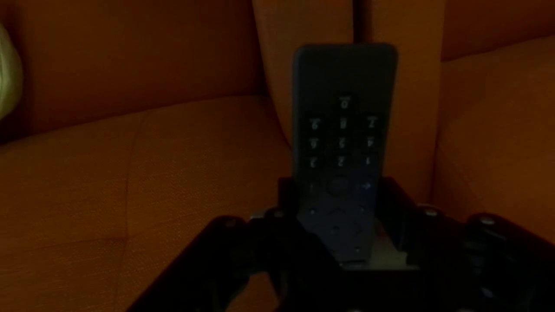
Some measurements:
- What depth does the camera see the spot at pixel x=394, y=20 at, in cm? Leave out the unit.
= 31.1
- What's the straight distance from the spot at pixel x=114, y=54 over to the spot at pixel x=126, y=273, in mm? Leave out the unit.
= 333
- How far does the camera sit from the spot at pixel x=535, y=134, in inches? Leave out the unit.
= 13.9
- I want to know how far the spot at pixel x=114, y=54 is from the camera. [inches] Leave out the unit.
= 18.7
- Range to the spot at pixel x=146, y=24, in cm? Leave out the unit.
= 46.1
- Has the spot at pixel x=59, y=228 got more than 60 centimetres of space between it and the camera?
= No
